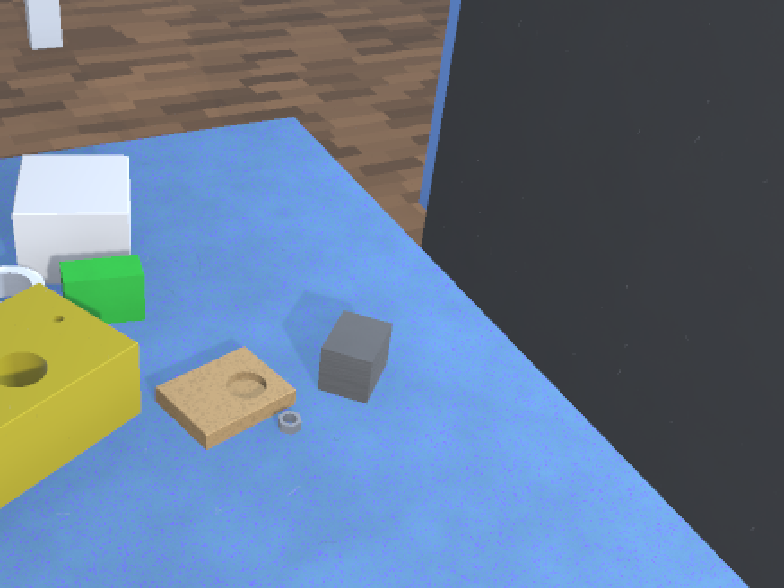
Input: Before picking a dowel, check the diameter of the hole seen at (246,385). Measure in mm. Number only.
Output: 25
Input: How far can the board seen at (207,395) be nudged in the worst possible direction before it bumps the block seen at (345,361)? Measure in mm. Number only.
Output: 20
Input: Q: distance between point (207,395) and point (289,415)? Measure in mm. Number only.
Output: 50
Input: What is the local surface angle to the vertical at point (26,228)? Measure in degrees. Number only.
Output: 0
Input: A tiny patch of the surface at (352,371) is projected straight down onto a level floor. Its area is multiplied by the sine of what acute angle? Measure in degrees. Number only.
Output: 0
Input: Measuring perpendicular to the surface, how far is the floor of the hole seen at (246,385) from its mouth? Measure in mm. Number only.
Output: 6
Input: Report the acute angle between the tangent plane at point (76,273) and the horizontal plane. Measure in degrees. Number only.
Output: 2
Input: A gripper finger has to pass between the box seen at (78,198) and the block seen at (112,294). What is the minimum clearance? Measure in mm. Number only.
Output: 19
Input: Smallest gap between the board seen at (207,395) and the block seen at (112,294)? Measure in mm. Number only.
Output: 71
